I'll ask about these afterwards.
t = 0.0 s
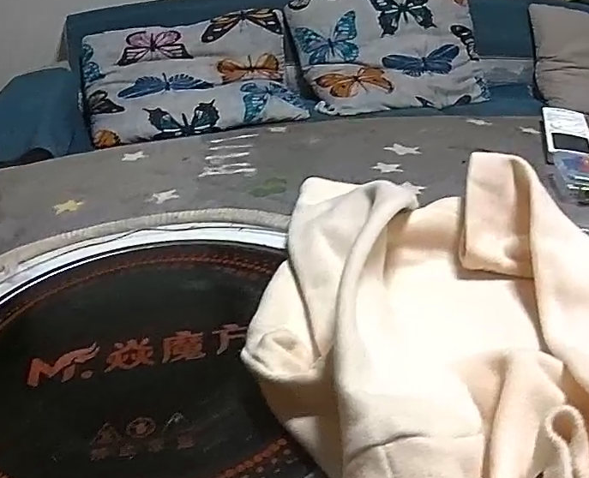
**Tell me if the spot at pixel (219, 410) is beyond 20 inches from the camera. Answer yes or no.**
No.

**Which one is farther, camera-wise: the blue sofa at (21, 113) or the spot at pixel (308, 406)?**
The blue sofa at (21, 113).

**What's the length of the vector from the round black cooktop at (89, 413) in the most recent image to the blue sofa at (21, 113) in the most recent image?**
51.4 inches.

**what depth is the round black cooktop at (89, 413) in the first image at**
10.3 inches.

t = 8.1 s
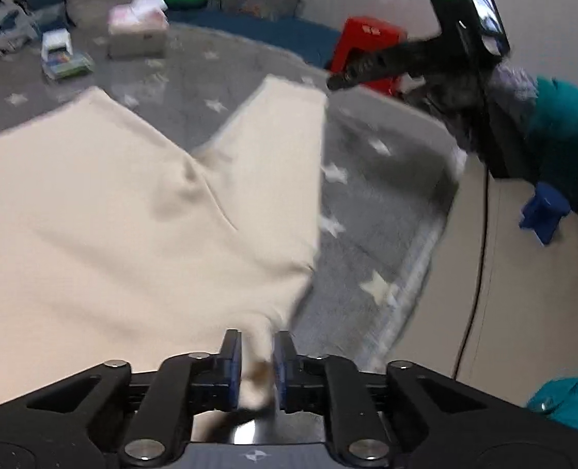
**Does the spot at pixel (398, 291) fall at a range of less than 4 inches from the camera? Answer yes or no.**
No.

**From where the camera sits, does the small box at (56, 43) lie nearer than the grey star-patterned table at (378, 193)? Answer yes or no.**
No.

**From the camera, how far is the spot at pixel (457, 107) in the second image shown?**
11.9 inches.

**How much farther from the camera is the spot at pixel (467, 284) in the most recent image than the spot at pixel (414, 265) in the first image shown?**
37.7 inches.

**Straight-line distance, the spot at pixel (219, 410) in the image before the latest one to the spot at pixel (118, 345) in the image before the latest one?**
3.0 inches.

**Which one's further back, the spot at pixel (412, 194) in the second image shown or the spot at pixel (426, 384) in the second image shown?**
The spot at pixel (412, 194) in the second image shown.

